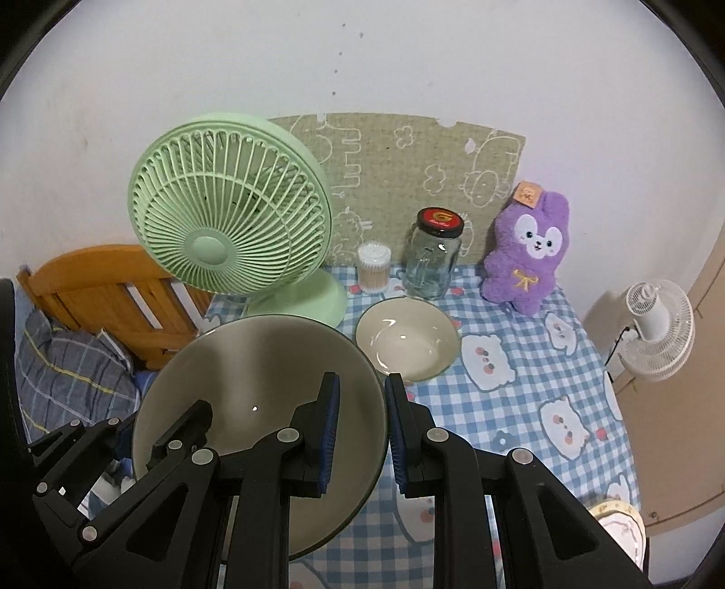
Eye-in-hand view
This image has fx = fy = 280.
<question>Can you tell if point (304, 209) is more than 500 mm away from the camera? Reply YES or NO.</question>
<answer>NO.</answer>
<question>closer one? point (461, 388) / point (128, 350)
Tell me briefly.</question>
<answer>That would be point (461, 388).</answer>
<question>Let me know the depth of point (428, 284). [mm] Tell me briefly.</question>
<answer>Somewhere near 433 mm.</answer>
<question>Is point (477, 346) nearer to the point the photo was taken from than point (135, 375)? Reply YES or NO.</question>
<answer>YES.</answer>
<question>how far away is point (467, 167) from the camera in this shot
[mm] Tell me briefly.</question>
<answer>I'd say 380 mm.</answer>
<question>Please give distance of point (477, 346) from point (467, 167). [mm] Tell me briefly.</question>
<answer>Best guess: 284 mm.</answer>
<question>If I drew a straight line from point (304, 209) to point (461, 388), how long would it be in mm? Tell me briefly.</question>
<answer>Straight line: 298 mm.</answer>
